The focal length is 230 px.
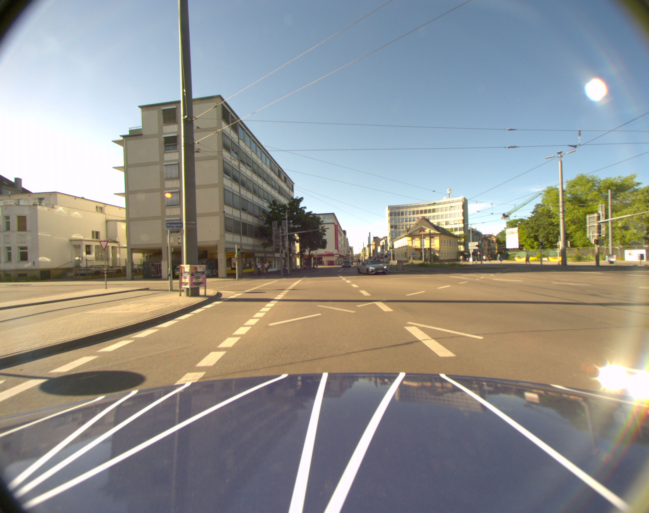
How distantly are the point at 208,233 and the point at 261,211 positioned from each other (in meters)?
10.8

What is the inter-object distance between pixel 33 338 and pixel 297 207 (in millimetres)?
28286

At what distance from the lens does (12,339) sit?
476 cm

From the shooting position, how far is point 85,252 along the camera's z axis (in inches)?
1234

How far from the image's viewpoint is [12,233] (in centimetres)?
2748

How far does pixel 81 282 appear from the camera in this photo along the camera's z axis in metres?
25.1

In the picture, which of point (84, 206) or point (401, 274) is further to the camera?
point (84, 206)

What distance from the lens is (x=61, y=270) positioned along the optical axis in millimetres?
29863

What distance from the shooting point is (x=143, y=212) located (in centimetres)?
2570

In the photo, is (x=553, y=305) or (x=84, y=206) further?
(x=84, y=206)

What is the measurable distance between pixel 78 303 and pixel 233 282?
11.0 meters

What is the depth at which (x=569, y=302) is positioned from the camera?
7934mm

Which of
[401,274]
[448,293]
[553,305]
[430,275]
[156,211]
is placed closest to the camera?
[553,305]

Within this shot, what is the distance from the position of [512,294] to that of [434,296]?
340 centimetres

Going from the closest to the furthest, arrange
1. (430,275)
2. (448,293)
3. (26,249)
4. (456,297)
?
(456,297), (448,293), (430,275), (26,249)

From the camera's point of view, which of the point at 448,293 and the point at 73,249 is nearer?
the point at 448,293

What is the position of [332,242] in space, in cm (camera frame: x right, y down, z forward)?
(212, -495, 6931)

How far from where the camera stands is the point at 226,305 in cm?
838

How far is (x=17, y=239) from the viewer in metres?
27.5

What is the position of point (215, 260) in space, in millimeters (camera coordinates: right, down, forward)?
(-13584, 153, 28171)

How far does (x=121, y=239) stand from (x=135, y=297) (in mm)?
34271

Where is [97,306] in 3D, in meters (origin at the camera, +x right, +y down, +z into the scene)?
(-8.95, 1.86, 8.92)

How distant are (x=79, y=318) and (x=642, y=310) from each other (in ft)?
52.0
